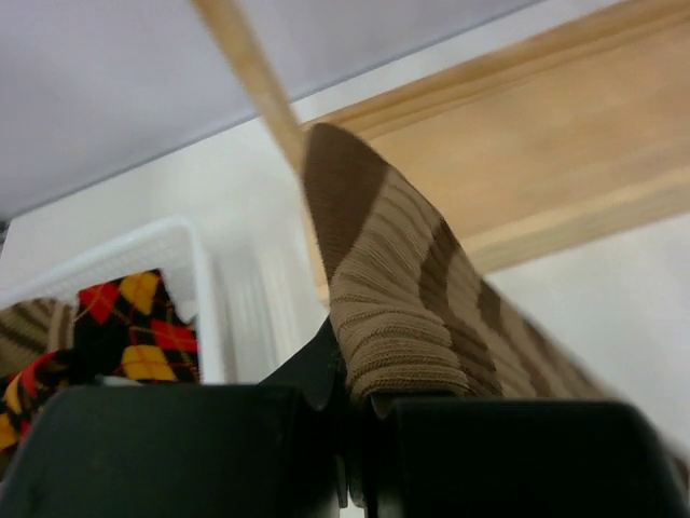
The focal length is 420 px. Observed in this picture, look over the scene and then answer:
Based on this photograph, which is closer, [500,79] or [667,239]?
[667,239]

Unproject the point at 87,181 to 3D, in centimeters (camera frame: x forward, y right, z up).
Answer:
(67.1, -42.3, 12.5)

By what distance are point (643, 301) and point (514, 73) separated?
0.950 feet

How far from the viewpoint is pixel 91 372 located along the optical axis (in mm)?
360

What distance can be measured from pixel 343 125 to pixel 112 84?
33.1 centimetres

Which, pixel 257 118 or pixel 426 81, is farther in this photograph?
pixel 257 118

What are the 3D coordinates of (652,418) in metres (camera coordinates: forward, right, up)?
(0.304, 0.220, -0.115)

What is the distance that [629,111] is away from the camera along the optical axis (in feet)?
1.422

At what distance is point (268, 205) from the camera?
20.64 inches

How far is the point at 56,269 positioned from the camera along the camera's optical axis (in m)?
0.421

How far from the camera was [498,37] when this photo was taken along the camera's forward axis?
1.827 feet

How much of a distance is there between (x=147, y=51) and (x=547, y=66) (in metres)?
0.496

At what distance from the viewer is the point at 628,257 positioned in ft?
1.199

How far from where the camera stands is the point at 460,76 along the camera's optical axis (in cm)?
47.7

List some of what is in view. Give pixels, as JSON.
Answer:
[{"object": "sock", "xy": [410, 292]}]

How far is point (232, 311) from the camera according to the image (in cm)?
46.2

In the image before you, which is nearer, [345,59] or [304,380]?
[304,380]

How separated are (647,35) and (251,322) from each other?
21.45 inches
